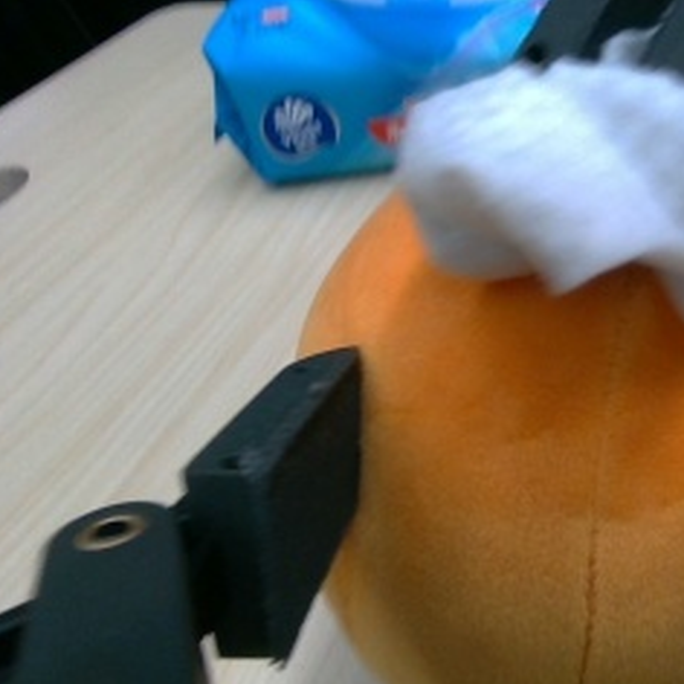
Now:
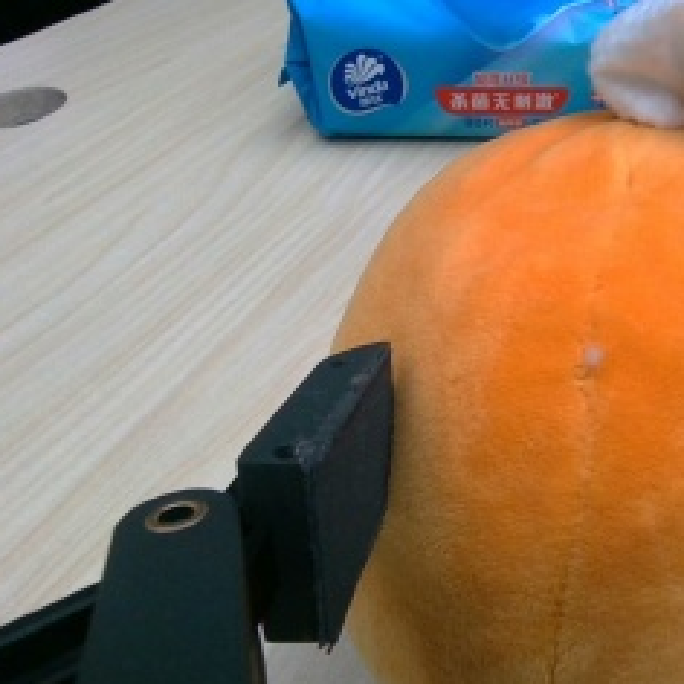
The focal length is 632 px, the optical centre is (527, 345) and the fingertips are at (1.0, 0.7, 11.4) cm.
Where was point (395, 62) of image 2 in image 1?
[322, 102]
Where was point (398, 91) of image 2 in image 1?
[331, 129]
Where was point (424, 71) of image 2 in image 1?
[353, 105]
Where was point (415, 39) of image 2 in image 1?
[339, 77]
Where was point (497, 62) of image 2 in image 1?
[425, 86]
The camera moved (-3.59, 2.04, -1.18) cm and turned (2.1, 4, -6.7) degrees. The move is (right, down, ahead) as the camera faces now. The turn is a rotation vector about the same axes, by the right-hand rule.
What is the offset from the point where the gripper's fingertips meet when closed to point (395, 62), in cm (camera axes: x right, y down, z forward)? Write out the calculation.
In image 1: (322, 102)
Lens distortion: small
With the camera's turn undone = (322, 102) rotated by (-2.1, -4, 6.7) degrees = (304, 98)
Parallax in x = 304 - 395 = -91 px
Pixels from centre = 304 - 527 = -223 px
Depth = (focal length * move right - pixels from centre * move ahead) / parallax = (632 * (-3.59) - (-223) * (-1.18)) / (-91) = (-2268.88 - 263.14) / (-91) = -2532.02 / (-91) = 27.8 cm
Right of the camera ~ -5.9 cm
Down from the camera ~ -12.6 cm
Offset = (right, down, depth) - fingertips = (-5.9, -12.6, 27.8) - (1.0, 0.7, 11.4) = (-6.9, -13.3, 16.4) cm
Between the fingers? no
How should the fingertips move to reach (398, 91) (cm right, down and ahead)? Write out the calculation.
In image 1: (331, 129)
Lens distortion: small
With the camera's turn undone = (331, 129) rotated by (-2.1, -4, 6.7) degrees = (310, 126)
Parallax in x = 310 - 398 = -88 px
Pixels from centre = 310 - 527 = -217 px
Depth = (focal length * move right - pixels from centre * move ahead) / parallax = (632 * (-3.59) - (-217) * (-1.18)) / (-88) = (-2268.88 - 256.06) / (-88) = -2524.94 / (-88) = 28.7 cm
Right of the camera = (x - centre x) * depth / focal length = (398 - 527) * 28.7 / 632 = -5.9 cm
Down from the camera = (y - centre y) * depth / focal length = (91 - 345) * 28.7 / 632 = -11.5 cm
Offset = (right, down, depth) - fingertips = (-5.9, -11.5, 28.7) - (1.0, 0.7, 11.4) = (-6.9, -12.2, 17.3) cm
Between the fingers? no
